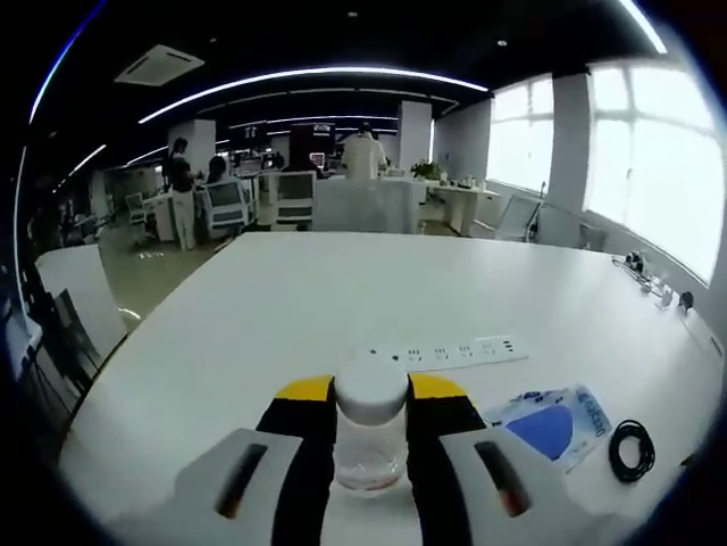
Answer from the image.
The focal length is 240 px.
Quick one: depth of the white table at (341, 284)? Use m. -> 0.513 metres
Quick one: depth of the white power strip at (437, 350)? Use m. -> 0.342 metres
Quick one: depth of the white lid at (370, 395)? Use m. -> 0.090 metres
